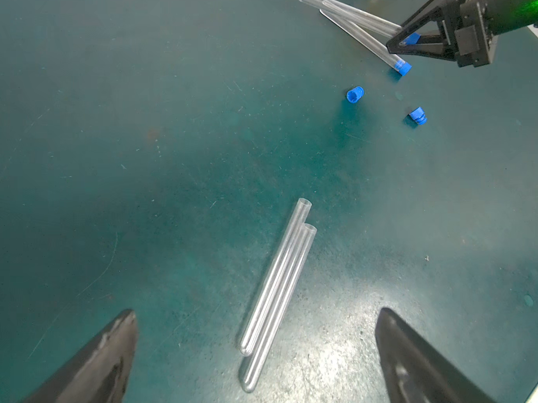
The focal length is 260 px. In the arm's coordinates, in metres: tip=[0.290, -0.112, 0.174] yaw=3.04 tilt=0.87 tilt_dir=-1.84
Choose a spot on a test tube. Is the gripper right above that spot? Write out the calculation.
Test tube: pixel (357, 33)
Where the gripper would land: (220, 304)
Gap right in the picture ≈ 0.195 m
Gap up in the picture ≈ 0.360 m
Picture right, in the arm's axes = (cos(yaw), sin(yaw)) = (cos(3.04), sin(3.04)) = (-0.995, 0.101)
Picture up, in the arm's axes = (-sin(yaw), cos(yaw)) = (-0.101, -0.995)
Move = gap right × picture right + gap up × picture up = 0.195 × (-0.995, 0.101) + 0.360 × (-0.101, -0.995) = (-0.230, -0.339) m
New position = tip + move = (0.290, -0.112) + (-0.230, -0.339) = (0.060, -0.451) m
Distance to move = √((-0.230)² + (-0.339)²) = 0.410 m
Lined up (within 0.02 m)? 0.410 ≥ 0.02, so no
